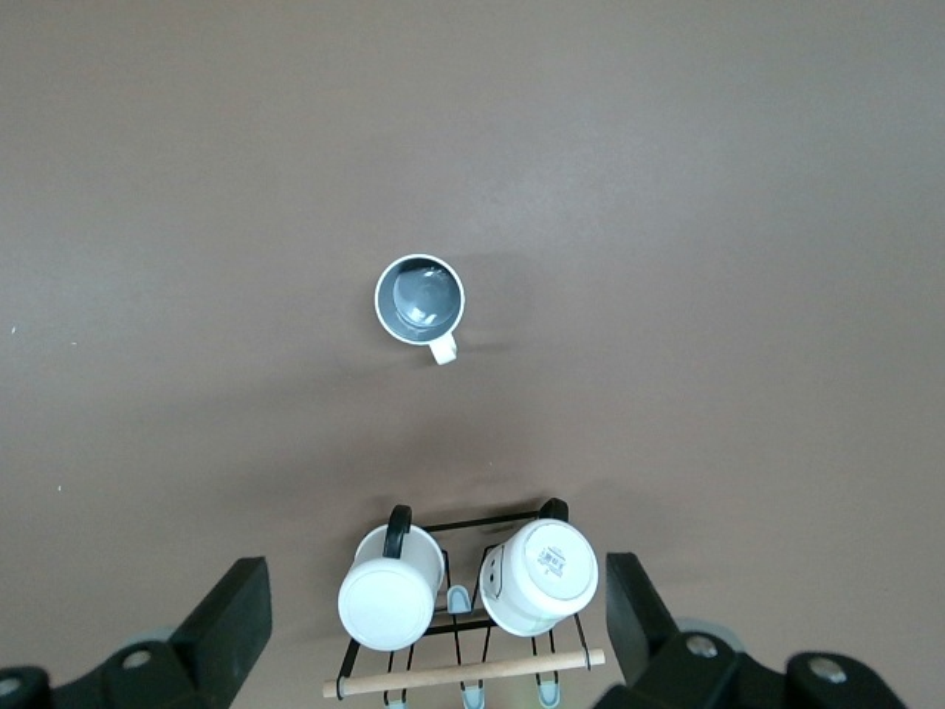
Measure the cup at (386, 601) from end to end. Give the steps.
Actual size ≈ 11.8 cm
Endpoints: (368, 645), (418, 527)
Size in pixels = √((418 - 368)² + (645 - 527)²) = 128 px
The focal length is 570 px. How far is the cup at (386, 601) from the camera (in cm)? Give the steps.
Distance = focal length · actual size / size in pixels = 570 · 11.8 / 128 = 52.5 cm
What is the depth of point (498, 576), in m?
0.549
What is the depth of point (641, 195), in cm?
59.6
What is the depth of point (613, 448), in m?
0.641
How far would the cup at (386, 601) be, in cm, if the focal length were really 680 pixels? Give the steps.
Distance = focal length · actual size / size in pixels = 680 · 11.8 / 128 = 62.7 cm
